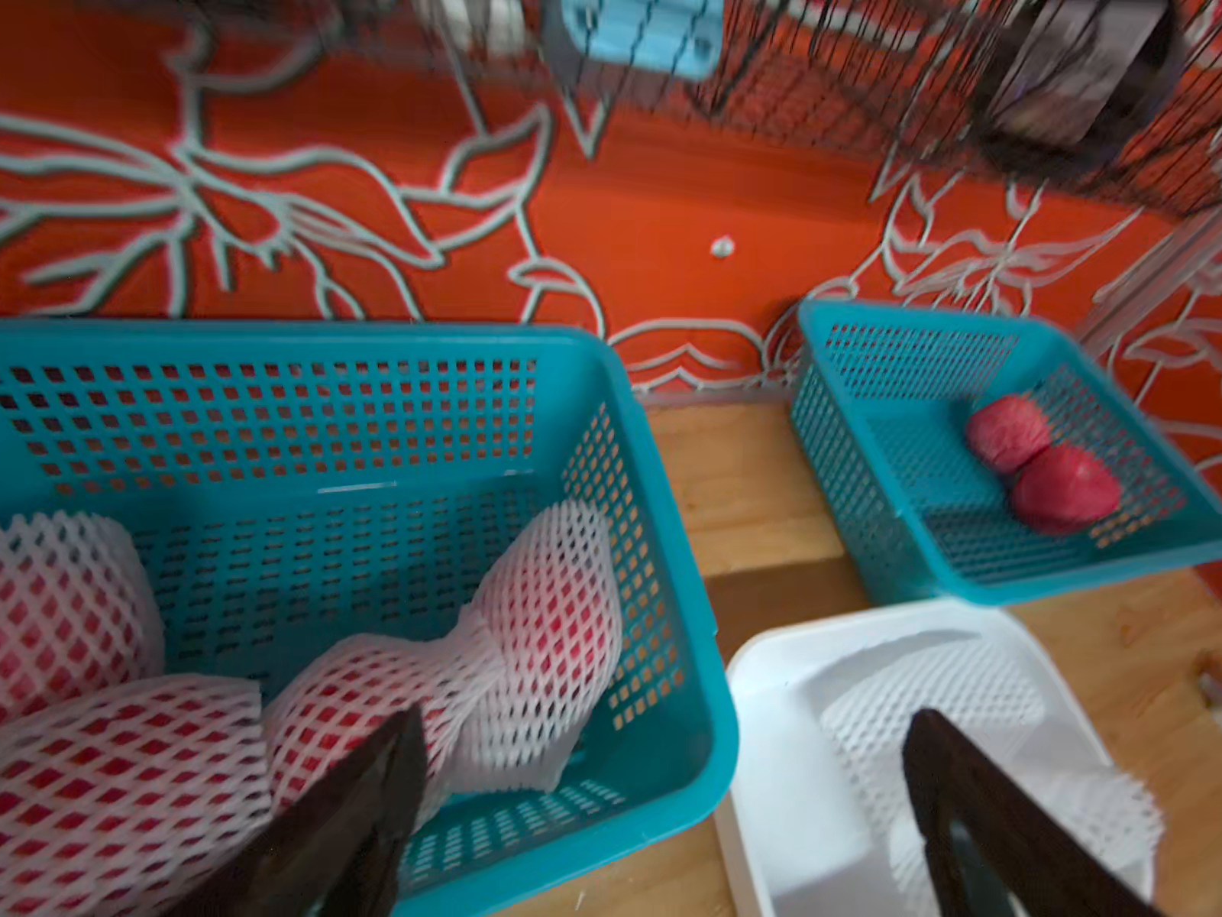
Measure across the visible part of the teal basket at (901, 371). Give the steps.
True span ~ 35.4 cm
Edge pixels: (806, 452), (1183, 457)
Span in the image = sqrt((1183 - 806)**2 + (457 - 452)**2) = 377 px
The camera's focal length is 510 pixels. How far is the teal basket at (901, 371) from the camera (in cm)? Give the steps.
Depth = focal length * true span / span in the image = 510 * 35.4 / 377 = 47.9 cm
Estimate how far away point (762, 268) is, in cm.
43.5
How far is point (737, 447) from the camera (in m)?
0.47
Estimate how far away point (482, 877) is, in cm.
17.6
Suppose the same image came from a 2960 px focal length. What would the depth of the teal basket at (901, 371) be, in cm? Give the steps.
Depth = focal length * true span / span in the image = 2960 * 35.4 / 377 = 277.9 cm
